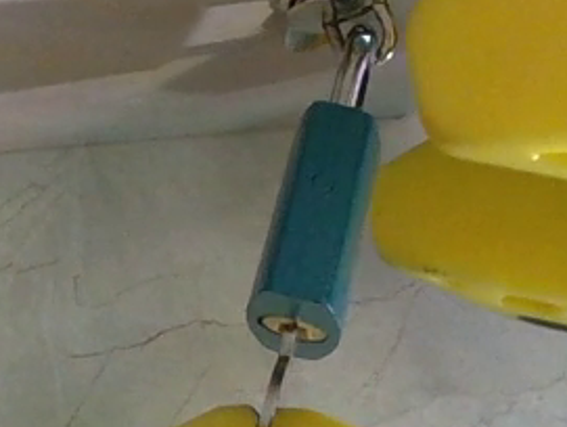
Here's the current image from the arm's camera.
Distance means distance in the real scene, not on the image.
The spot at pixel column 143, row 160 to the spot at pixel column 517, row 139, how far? 90 mm
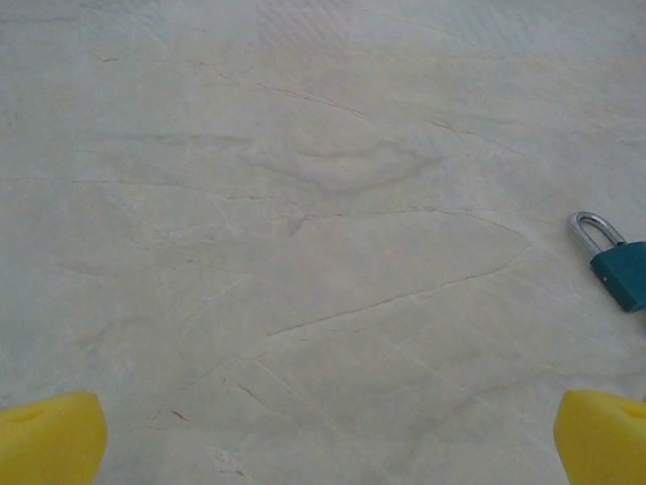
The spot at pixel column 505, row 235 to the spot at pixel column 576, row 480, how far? 125 mm
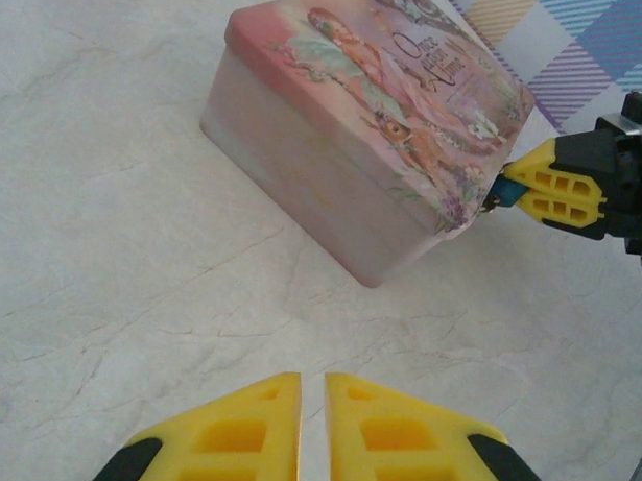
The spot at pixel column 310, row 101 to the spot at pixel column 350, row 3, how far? 128 mm
